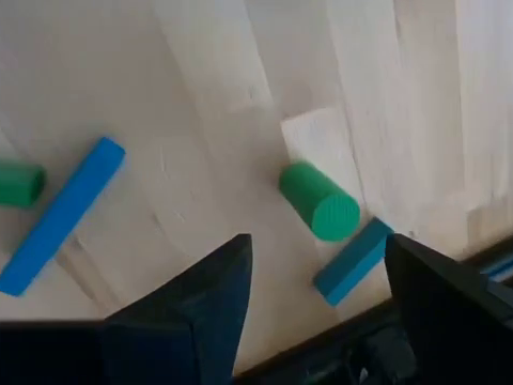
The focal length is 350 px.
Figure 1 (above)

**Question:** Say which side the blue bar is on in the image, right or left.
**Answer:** Left

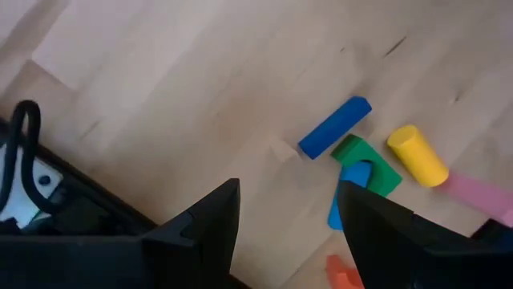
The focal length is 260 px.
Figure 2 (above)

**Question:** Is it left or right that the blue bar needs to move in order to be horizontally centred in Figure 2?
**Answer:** Left

